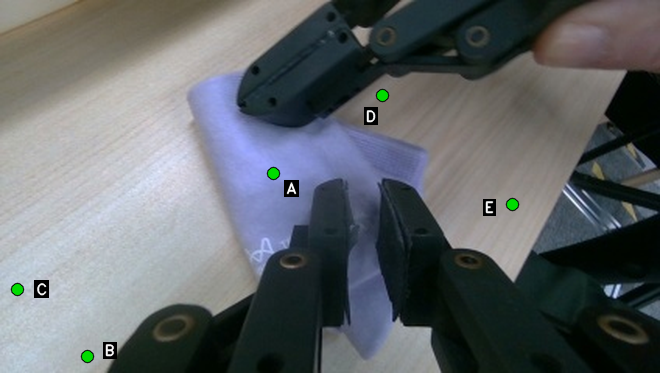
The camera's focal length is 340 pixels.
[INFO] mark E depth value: 17.4 cm
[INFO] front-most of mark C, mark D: mark C
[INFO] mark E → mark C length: 20.2 cm
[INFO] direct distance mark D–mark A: 8.5 cm
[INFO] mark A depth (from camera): 9.8 cm
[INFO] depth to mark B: 10.2 cm
